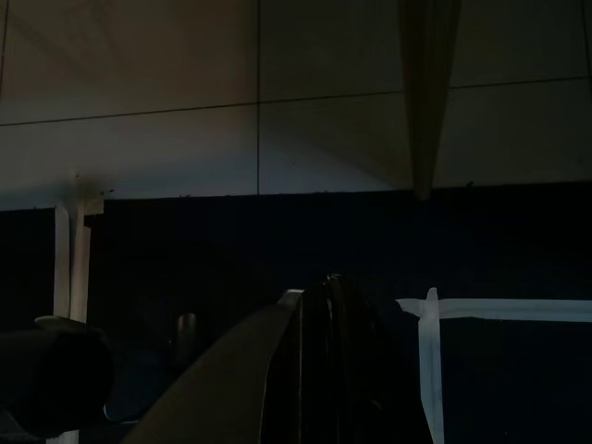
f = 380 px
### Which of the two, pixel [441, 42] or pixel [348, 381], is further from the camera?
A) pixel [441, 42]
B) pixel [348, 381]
A)

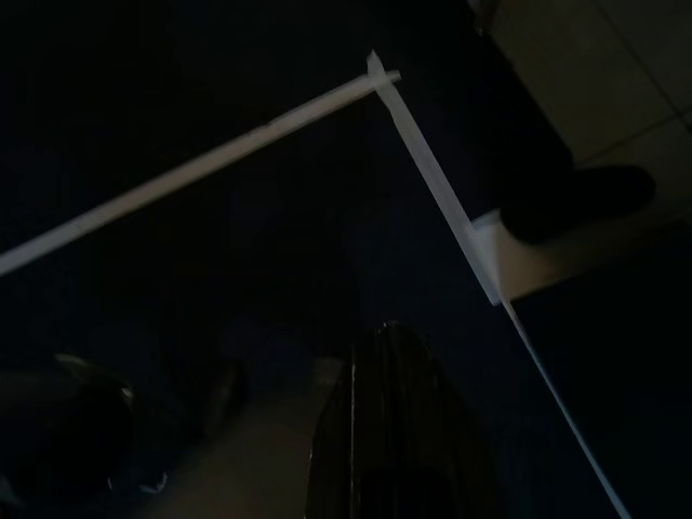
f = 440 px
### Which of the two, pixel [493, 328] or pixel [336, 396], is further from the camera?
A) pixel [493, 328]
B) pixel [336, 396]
A)

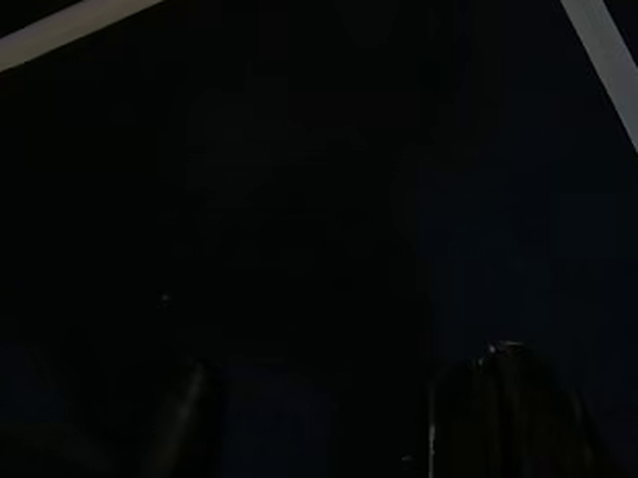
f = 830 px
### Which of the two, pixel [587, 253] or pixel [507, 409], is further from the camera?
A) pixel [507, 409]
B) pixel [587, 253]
B)

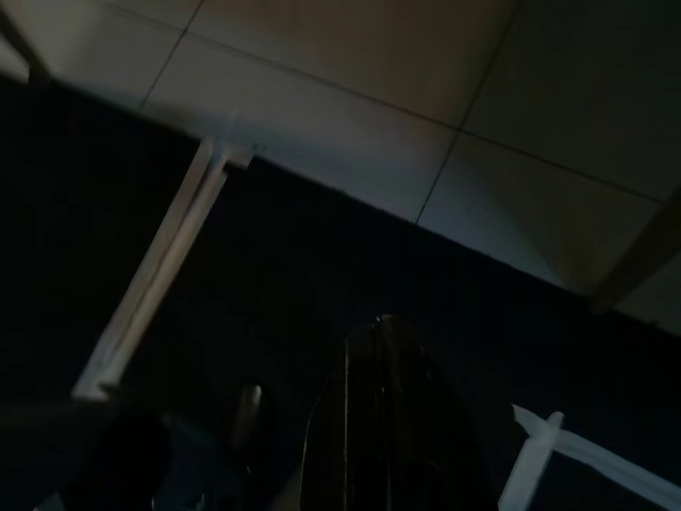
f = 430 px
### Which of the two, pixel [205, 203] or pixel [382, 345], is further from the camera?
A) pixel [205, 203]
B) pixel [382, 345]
A)

